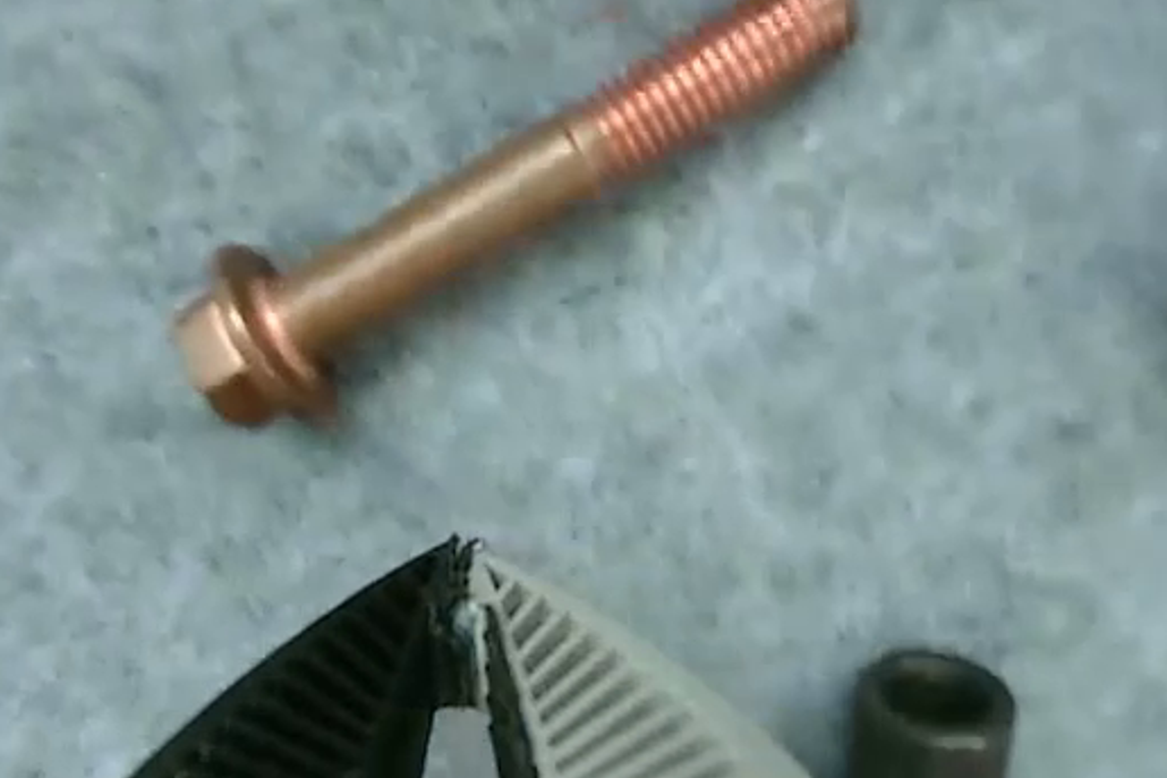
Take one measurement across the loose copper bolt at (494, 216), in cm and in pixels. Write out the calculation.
Physical span ≈ 7.7 cm
Opposite edges: (189, 373), (855, 33)
Span in the image = √((855 − 189)² + (373 − 33)²) = 748 px
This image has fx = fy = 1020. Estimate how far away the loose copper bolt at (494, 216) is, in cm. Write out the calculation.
Distance = focal length × physical span ÷ span in the image = 1020 × 7.7 ÷ 748 = 10.5 cm
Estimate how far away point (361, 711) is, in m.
0.101
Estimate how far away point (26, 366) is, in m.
0.123
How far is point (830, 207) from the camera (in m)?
0.112
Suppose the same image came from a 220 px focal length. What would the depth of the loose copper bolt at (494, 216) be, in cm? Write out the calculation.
Distance = focal length × physical span ÷ span in the image = 220 × 7.7 ÷ 748 = 2.3 cm
